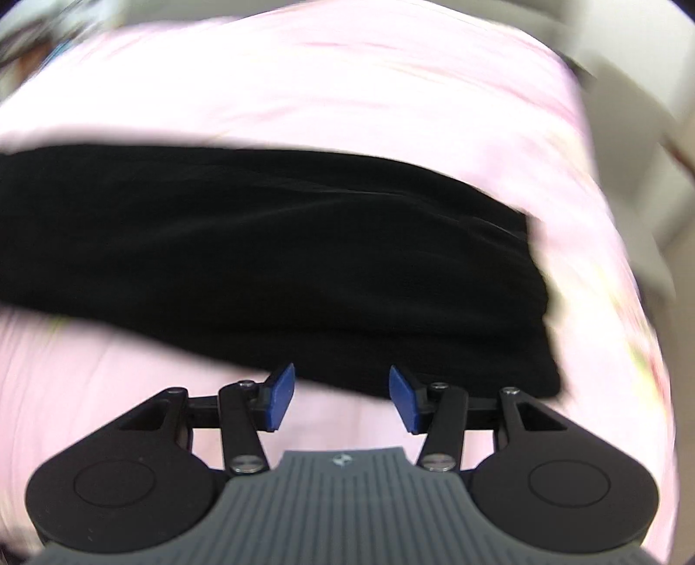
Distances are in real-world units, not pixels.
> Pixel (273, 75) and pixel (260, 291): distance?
493 millimetres
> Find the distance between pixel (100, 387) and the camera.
178 millimetres
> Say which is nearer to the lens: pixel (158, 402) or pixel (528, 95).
pixel (158, 402)
